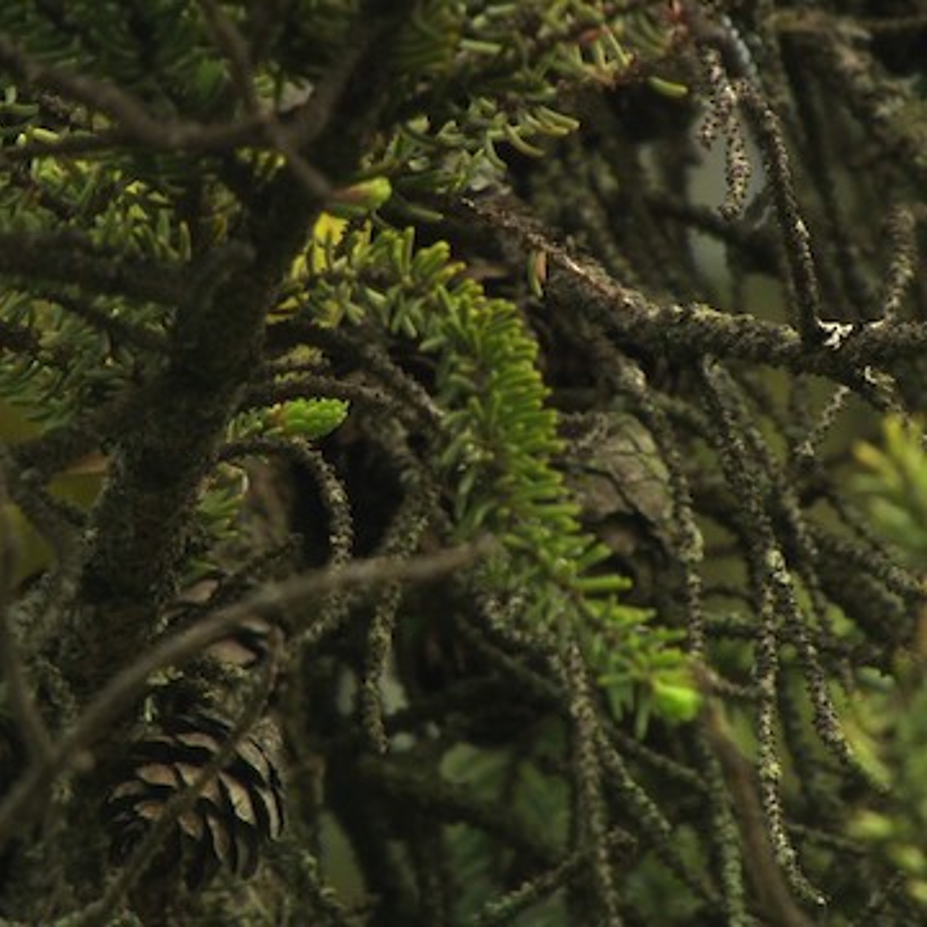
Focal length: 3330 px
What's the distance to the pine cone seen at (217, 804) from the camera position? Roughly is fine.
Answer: Roughly 0.44 m.
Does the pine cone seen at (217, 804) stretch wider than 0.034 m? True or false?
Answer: False.
